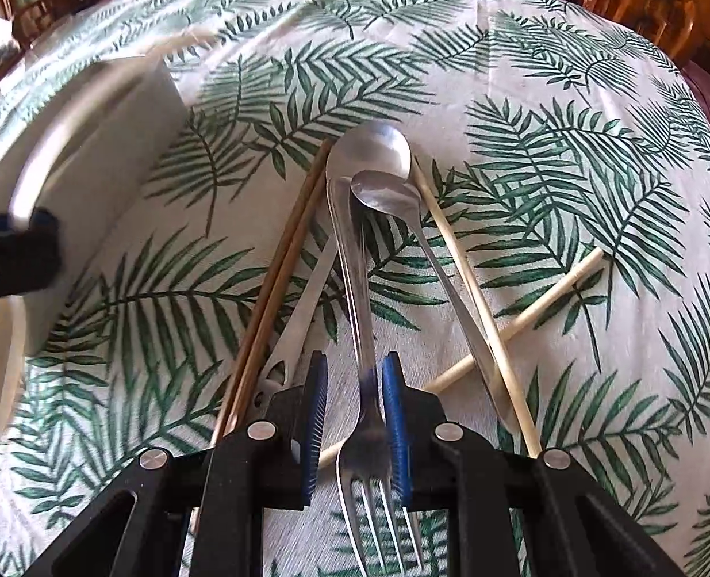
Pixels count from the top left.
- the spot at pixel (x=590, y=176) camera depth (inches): 7.1
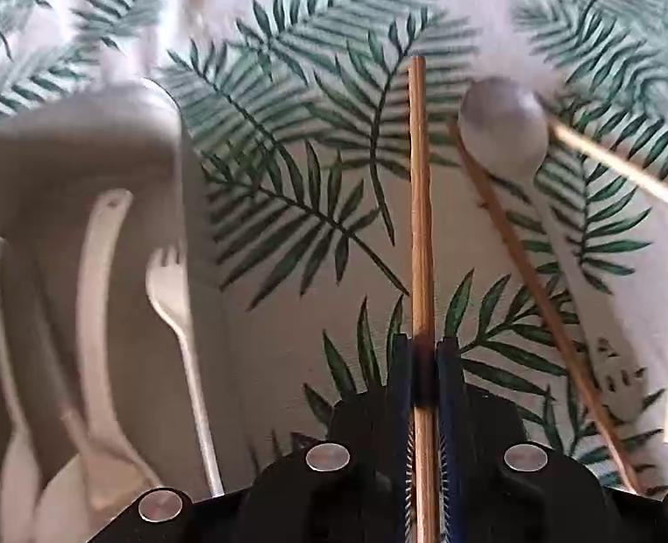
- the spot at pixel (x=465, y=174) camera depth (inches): 9.2
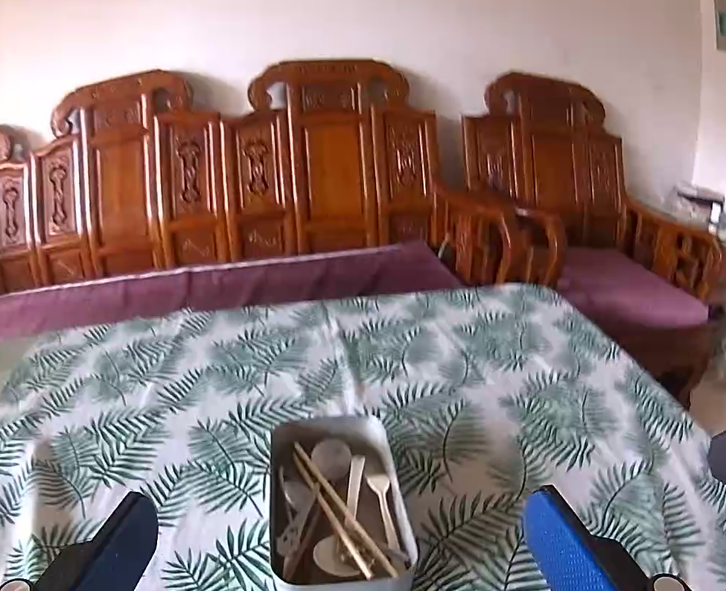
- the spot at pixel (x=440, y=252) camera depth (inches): 56.9
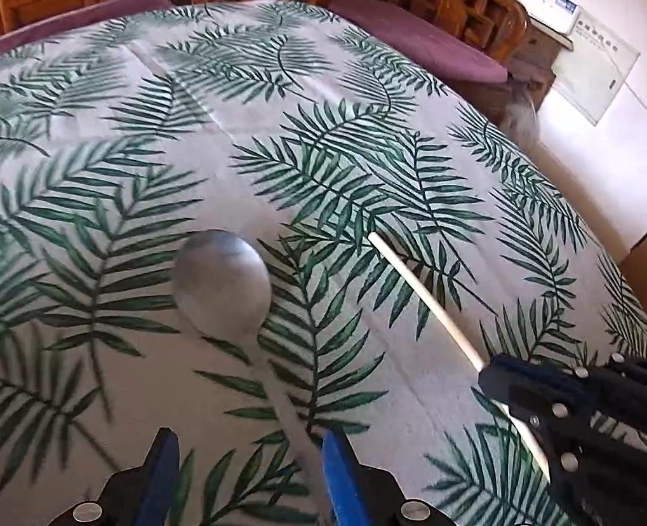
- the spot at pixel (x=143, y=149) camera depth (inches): 8.9
